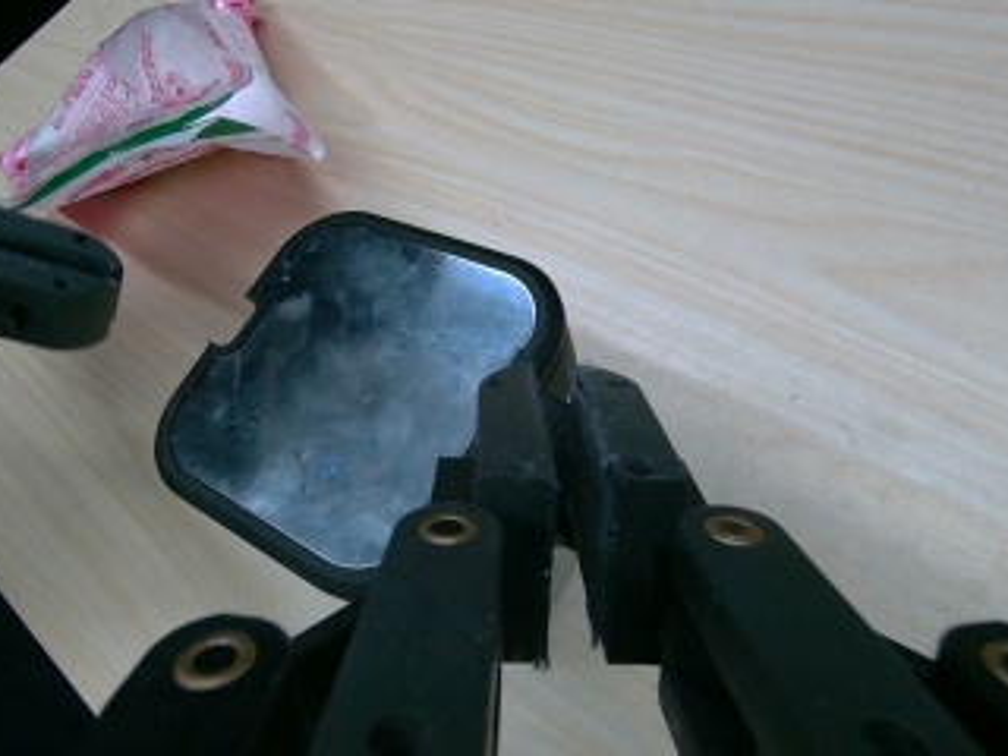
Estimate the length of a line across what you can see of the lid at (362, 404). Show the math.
Actual size ~ 7.2 cm
Endpoints: (259, 546), (476, 248)
Size in the image = sqrt((476 - 259)**2 + (546 - 248)**2) = 369 px
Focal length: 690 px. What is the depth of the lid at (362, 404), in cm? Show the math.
Distance from the camera = focal length * actual size / size in the image = 690 * 7.2 / 369 = 13.5 cm
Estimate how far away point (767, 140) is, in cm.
24.5
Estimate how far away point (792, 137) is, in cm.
24.3
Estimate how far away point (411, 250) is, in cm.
14.6
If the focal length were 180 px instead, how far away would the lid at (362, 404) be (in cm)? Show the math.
Distance from the camera = focal length * actual size / size in the image = 180 * 7.2 / 369 = 3.5 cm
